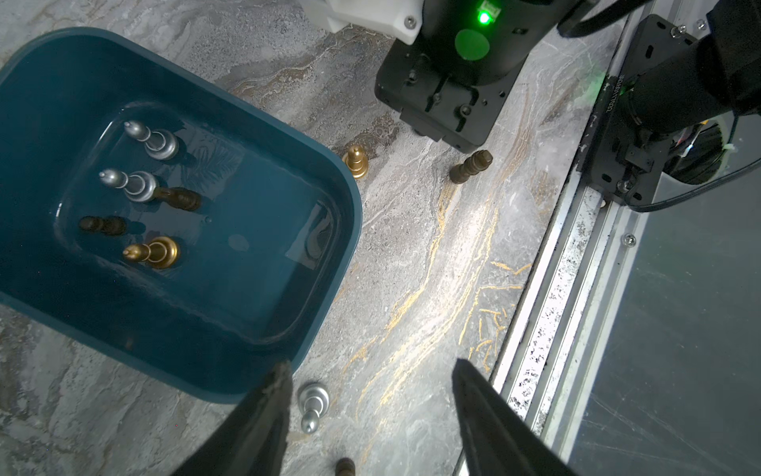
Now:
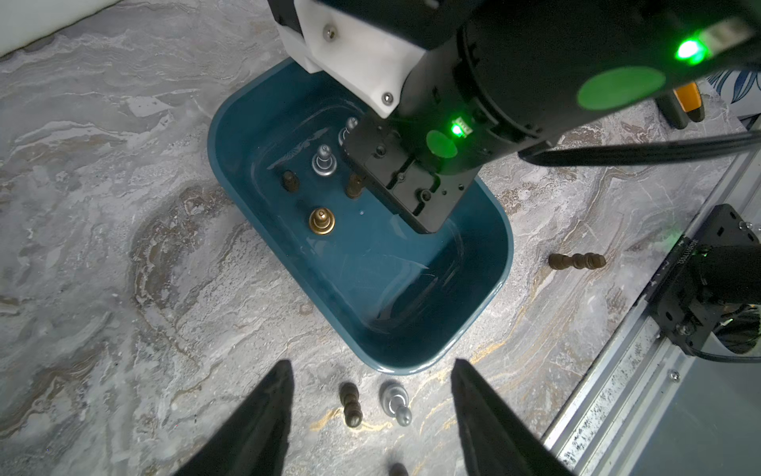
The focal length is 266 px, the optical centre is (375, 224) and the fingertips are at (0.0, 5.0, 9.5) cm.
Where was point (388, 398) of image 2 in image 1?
[303, 402]
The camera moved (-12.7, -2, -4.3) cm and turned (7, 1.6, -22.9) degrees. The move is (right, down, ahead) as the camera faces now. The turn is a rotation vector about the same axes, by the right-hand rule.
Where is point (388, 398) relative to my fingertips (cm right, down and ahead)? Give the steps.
In image 1: (303, 402)
Lens distortion: small
Corrected for the turn = (303, 402) rotated by (-7, -1.6, 22.9) degrees = (211, 405)
Shift in x = 211 − 388 = -177 px
Pixels from centre = 211 − 375 = -164 px
Depth = (focal length × move right − pixels from centre × move ahead) / shift = (266 × (-12.7) − (-164) × (-4.3)) / (-177) = (-3378.2 − 705.2) / (-177) = -4083.4 / (-177) = 23.1 cm
Right of the camera ≈ 1.2 cm
Down from the camera ≈ 14.1 cm
Offset = (right, down, depth) − fingertips = (1.2, 14.1, 23.1) − (0.0, 5.0, 9.5) = (1.2, 9.1, 13.6) cm
Between the fingers? no
